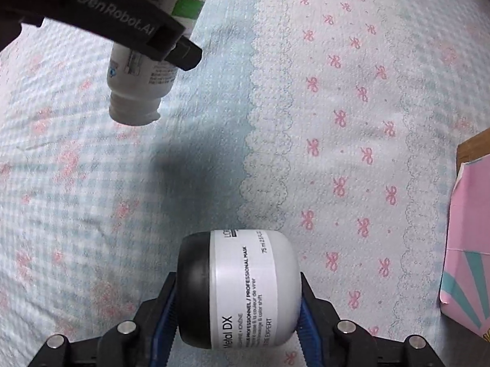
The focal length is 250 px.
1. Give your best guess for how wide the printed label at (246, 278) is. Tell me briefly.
Looks like 23 millimetres.
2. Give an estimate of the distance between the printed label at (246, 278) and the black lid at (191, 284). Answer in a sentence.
I'd say 20 millimetres.
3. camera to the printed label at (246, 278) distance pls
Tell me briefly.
Estimated at 89 millimetres.
